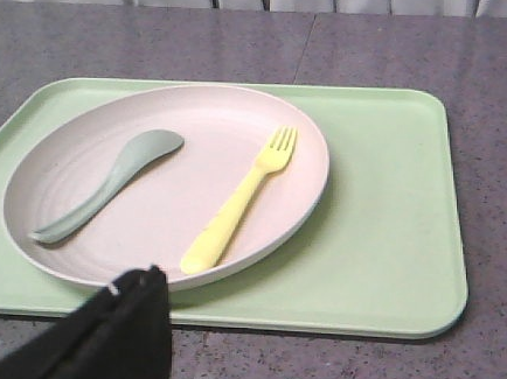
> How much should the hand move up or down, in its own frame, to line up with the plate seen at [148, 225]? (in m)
Move 0.123 meters down.
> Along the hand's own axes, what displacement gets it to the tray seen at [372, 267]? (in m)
In the end effector's own frame, reaching the tray seen at [372, 267] takes a move of 0.019 meters to the right, 0.133 meters down and 0.225 meters forward.
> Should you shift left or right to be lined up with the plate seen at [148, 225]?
Looks like left.
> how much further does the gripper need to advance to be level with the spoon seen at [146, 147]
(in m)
0.326 meters more.
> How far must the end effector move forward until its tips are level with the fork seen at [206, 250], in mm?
Something like 231 millimeters.
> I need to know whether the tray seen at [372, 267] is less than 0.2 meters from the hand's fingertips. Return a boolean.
False
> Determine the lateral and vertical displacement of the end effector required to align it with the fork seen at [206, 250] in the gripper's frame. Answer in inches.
You'd move 3.5 inches to the left and 4.9 inches down.
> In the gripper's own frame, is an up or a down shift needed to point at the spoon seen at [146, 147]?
Move down.
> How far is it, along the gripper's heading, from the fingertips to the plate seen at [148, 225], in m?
0.263 meters forward.
